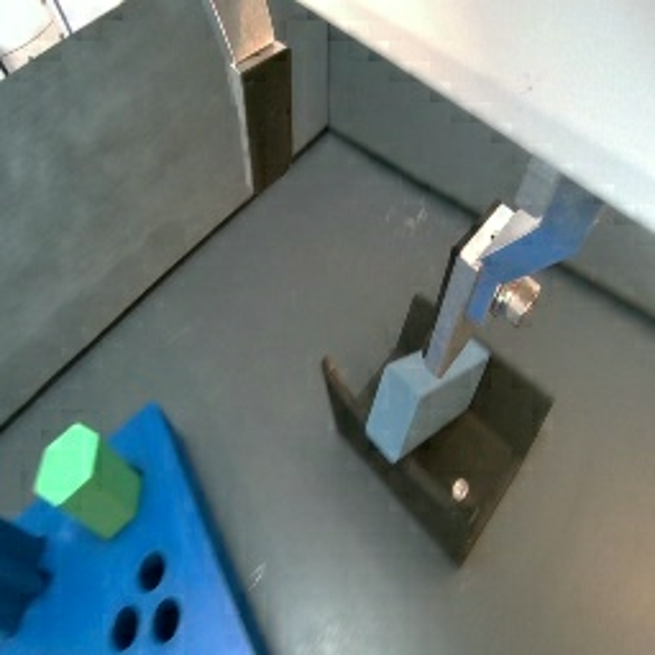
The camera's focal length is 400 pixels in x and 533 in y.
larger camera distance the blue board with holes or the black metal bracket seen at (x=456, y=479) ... black metal bracket
